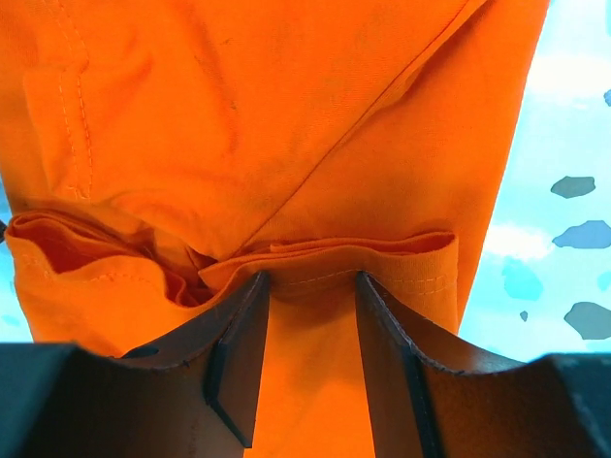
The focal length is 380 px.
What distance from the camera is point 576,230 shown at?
0.138 meters

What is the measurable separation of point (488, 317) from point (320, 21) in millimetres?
132

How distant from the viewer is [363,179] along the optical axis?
133mm

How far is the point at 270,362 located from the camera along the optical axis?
162mm

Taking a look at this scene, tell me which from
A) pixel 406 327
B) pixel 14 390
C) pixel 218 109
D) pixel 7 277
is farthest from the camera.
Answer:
pixel 7 277

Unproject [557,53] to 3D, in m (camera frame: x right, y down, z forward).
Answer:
(0.080, -0.056, 0.119)

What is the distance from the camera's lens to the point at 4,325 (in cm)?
22.5

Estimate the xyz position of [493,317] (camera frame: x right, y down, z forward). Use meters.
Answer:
(0.079, 0.037, 0.158)

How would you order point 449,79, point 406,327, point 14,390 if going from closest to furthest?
point 14,390, point 406,327, point 449,79

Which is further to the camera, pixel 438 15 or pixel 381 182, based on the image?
pixel 381 182

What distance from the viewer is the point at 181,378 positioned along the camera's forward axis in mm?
53

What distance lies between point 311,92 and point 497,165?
66 millimetres

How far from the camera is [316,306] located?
15.2 cm

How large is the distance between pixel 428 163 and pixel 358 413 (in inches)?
4.44

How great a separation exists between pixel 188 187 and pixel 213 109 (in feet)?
0.103

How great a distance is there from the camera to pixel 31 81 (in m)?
0.136

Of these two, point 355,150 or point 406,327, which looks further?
point 355,150

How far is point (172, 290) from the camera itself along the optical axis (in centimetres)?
16.1

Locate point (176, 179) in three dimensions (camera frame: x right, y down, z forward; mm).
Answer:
(-50, -19, 148)

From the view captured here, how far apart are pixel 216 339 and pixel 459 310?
0.358ft

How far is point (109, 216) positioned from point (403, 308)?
130mm

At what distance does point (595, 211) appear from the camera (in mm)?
134

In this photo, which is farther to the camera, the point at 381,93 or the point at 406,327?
the point at 381,93
